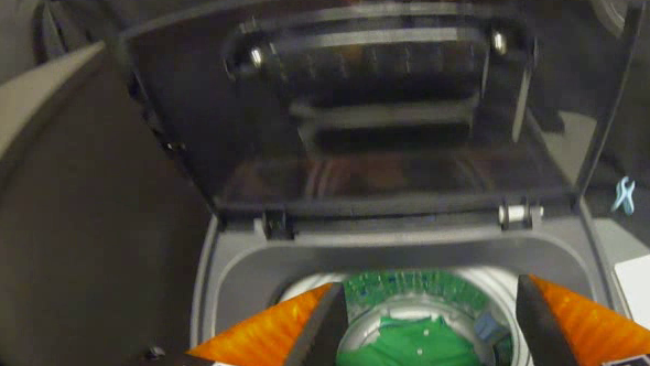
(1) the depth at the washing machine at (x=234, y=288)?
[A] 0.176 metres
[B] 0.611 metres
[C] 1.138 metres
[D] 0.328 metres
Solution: [D]
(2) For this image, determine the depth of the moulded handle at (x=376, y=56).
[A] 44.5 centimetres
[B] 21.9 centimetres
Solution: [B]
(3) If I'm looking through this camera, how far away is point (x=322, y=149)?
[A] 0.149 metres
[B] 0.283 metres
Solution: [B]
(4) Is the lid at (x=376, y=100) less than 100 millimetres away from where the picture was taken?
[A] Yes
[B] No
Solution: [B]
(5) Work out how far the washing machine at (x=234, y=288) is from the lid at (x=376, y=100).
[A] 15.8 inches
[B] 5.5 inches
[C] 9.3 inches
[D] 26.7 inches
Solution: [C]
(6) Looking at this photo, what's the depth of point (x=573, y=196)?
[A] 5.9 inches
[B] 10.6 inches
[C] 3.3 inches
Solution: [B]
